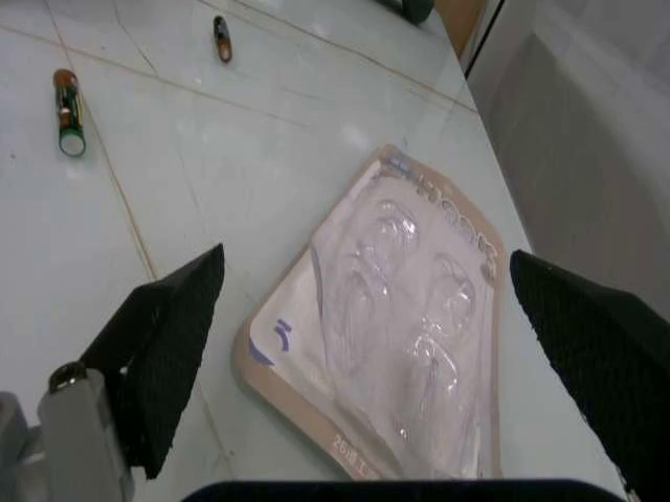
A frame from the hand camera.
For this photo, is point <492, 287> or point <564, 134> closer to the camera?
point <492, 287>
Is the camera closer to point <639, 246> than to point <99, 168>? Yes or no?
no
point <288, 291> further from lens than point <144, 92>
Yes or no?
no
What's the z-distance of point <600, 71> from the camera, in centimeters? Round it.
92 centimeters
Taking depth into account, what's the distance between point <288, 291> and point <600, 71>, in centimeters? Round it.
115 centimeters
